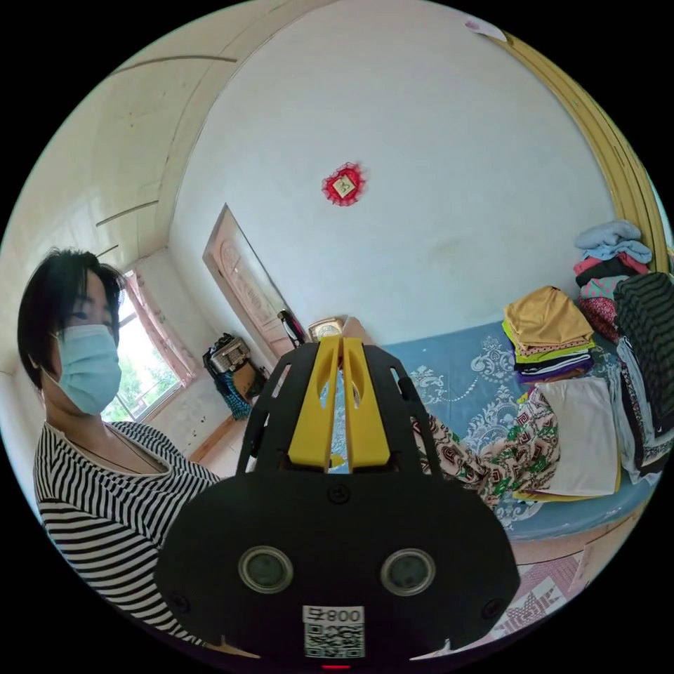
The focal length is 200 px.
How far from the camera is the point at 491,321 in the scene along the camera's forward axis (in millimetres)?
1203

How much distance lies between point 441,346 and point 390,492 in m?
1.492

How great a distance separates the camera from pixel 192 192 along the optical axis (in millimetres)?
1956

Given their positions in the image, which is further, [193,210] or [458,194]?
[193,210]

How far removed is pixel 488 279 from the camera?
3.526ft

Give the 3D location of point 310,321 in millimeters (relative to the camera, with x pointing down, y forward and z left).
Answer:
(-254, 2246, 322)

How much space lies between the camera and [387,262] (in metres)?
1.400

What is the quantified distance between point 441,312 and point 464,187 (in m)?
0.905

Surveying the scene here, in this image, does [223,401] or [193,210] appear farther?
[223,401]

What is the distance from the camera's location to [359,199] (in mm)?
1223

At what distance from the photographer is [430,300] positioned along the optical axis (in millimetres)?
1387

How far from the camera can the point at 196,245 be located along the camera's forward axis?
2.627 metres

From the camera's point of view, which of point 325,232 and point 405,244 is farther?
point 325,232

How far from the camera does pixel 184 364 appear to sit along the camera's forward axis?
3443 mm

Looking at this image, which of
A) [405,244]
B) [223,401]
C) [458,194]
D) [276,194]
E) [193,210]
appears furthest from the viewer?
[223,401]

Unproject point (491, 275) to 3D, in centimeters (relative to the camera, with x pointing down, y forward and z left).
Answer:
(-46.1, 104.6, -103.6)

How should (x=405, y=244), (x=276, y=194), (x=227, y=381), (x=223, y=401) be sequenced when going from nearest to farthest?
(x=405, y=244), (x=276, y=194), (x=227, y=381), (x=223, y=401)

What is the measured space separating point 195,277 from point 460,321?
441.6 cm

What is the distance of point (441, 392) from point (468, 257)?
898 mm

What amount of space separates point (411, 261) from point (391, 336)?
70.5 cm

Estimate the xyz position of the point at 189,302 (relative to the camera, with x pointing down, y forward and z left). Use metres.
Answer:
(-0.954, 3.708, 3.419)

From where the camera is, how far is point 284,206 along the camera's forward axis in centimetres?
153.9

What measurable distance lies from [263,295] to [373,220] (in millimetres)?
1795
